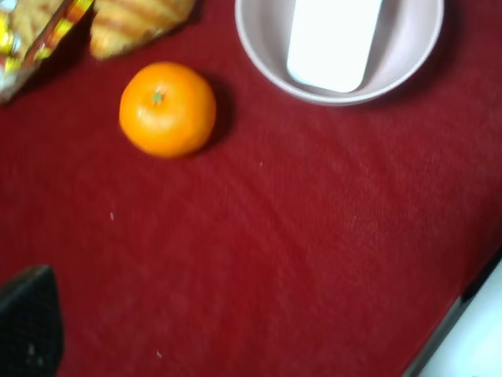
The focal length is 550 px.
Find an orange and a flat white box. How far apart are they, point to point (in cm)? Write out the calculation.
Orange: at (167, 108), depth ≈ 41.8 cm
Flat white box: at (340, 9), depth ≈ 41.8 cm
Offset in the image plane ≈ 15.1 cm
Depth offset = 41.8 − 41.8 = 0.0 cm
Straight-line distance = √(offset in the image plane² + depth offset²) = √(15.1² + 0.0²) = 15.1 cm
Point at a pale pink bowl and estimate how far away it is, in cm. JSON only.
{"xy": [251, 23], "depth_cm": 42.9}
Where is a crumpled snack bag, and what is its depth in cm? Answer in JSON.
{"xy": [19, 14], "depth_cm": 45.9}
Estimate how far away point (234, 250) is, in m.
0.45
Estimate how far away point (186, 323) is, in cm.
43.8
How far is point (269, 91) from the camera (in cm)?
46.9
